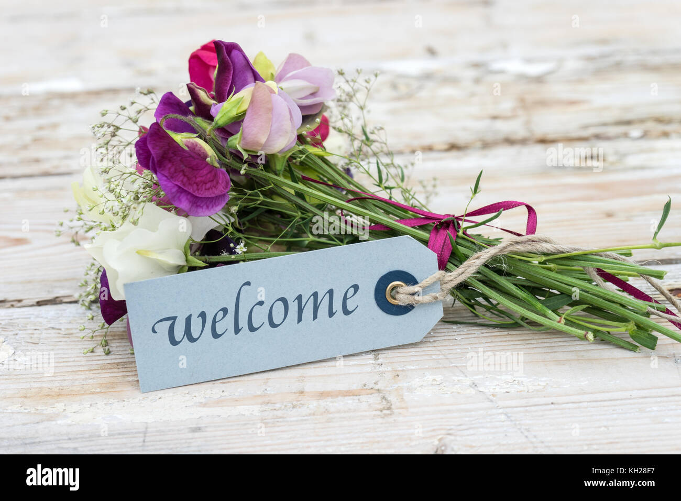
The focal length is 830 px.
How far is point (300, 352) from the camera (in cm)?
33.7
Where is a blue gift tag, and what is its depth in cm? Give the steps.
Pixel: (277, 312)
Opposite edges: (133, 339), (438, 285)
Apparent size = √((438 - 133)² + (339 - 285)²) = 310 px
Actual size ≈ 12.4 cm
Depth = focal length × actual size / apparent size = 830 × 12.4 / 310 = 33.2 cm
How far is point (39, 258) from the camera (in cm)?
43.3
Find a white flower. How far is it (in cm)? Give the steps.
Pixel: (142, 248)
Opposite edges: (104, 267), (190, 224)
Apparent size = √((190 - 104)² + (267 - 224)²) = 96 px
Actual size ≈ 3.7 cm
Depth = focal length × actual size / apparent size = 830 × 3.7 / 96 = 32.0 cm
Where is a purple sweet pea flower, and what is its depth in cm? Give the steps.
Pixel: (184, 172)
Opposite edges: (143, 135), (222, 206)
Apparent size = √((222 - 143)² + (206 - 135)²) = 106 px
Actual size ≈ 3.9 cm
Depth = focal length × actual size / apparent size = 830 × 3.9 / 106 = 30.5 cm
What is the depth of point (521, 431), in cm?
30.7
